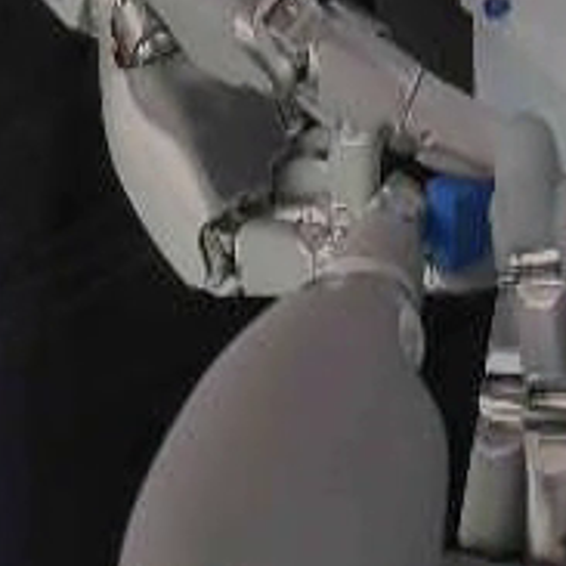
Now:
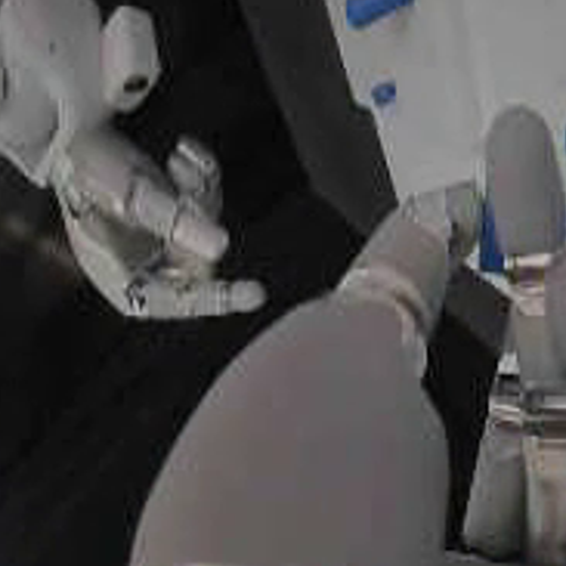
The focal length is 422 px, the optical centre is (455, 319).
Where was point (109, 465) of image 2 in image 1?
[125, 275]
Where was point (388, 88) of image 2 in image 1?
[501, 2]
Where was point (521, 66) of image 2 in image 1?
out of view
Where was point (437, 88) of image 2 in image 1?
[556, 22]
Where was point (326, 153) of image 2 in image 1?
[412, 44]
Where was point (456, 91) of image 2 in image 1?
out of view
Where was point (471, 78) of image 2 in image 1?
out of view
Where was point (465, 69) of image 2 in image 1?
out of view
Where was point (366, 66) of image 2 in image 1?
out of view
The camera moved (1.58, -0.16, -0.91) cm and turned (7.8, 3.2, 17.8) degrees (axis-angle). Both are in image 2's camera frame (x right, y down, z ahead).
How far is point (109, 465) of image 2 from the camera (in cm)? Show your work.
Same point in image 1: (125, 275)
Lens distortion: too large to triangulate
Estimated depth ≈ 81.3 cm
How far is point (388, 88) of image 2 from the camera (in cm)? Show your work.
Same point in image 1: (501, 2)
Lens distortion: too large to triangulate
Estimated depth ≈ 25.6 cm
